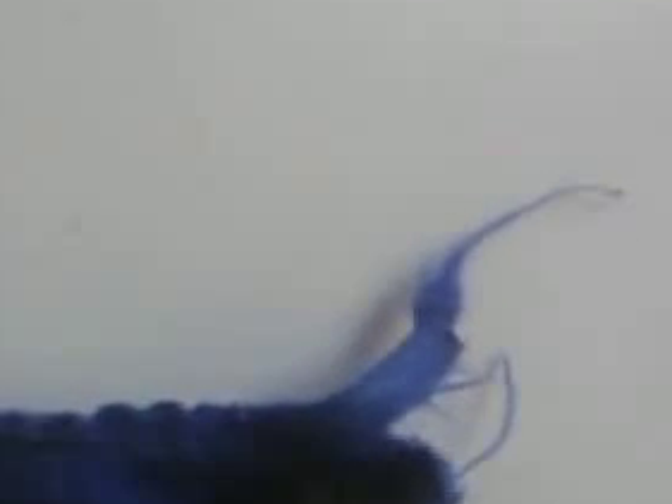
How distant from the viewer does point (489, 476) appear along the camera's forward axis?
13.3 cm

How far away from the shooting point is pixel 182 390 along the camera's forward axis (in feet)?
0.382

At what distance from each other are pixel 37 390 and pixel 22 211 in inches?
0.66

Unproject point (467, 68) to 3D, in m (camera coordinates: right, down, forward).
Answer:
(0.015, -0.020, 0.131)

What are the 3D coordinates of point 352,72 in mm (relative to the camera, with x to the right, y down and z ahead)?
(2, -19, 125)

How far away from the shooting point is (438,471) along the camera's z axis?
0.126 metres

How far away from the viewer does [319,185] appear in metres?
0.123

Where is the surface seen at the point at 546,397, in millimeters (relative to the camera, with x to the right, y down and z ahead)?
(24, 17, 136)

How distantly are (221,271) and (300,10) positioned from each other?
28 mm

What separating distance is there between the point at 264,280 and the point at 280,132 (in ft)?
0.050

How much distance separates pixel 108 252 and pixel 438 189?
0.038 metres

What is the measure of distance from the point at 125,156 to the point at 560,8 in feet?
0.181

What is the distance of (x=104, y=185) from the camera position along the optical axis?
112 mm

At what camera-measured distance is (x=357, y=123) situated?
0.125m

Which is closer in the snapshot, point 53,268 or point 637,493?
point 53,268

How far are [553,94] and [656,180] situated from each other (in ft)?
0.060

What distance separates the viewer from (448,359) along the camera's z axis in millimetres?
129

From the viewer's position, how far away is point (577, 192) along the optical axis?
13.8 cm

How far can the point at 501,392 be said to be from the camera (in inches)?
5.27
